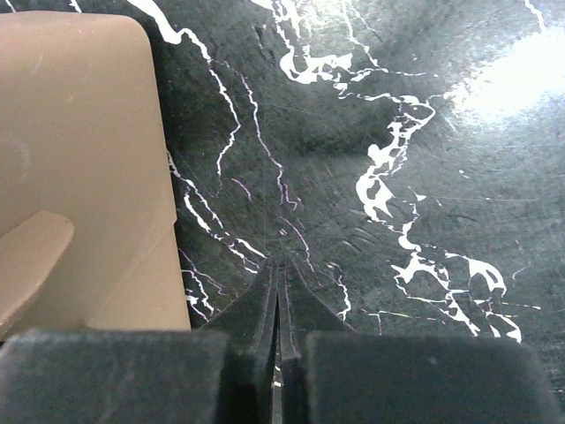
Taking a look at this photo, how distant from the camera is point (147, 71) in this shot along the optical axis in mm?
176

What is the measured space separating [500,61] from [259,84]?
10.2 cm

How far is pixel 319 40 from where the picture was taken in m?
0.163

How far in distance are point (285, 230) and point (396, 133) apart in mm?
82

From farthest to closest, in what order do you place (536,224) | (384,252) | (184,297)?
(184,297), (384,252), (536,224)

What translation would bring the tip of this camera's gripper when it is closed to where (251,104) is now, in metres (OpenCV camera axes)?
(-0.014, -0.073, 0.037)

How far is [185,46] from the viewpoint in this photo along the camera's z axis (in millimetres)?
179

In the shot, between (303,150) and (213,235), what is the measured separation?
83 millimetres

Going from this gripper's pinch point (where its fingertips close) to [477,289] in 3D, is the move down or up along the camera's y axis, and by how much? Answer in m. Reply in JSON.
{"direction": "down", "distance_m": 0.022}

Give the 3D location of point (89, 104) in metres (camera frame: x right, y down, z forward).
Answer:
(-0.070, -0.039, 0.139)

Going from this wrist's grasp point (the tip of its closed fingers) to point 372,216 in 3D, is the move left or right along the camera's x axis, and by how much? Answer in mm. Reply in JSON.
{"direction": "right", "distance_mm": 49}

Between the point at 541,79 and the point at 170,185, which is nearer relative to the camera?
the point at 541,79

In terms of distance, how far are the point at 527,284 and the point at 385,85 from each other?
0.131 metres

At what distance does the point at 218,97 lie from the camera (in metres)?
0.188

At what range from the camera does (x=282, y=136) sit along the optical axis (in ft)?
0.626

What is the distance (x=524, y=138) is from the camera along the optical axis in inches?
6.41

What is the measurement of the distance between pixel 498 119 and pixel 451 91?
0.077 ft

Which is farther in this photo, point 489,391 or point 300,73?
point 300,73

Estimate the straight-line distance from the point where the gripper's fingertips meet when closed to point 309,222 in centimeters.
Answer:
6.9

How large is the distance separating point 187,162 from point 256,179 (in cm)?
4.0

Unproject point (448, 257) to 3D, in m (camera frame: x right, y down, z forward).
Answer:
(0.089, 0.024, 0.203)

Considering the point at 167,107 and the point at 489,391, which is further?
the point at 167,107

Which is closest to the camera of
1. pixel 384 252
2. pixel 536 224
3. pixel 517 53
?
pixel 517 53

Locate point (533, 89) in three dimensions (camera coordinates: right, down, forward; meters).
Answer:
(0.101, -0.049, 0.152)

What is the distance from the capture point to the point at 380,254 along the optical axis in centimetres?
21.4

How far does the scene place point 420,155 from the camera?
0.584 ft

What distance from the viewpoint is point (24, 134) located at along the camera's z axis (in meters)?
0.114
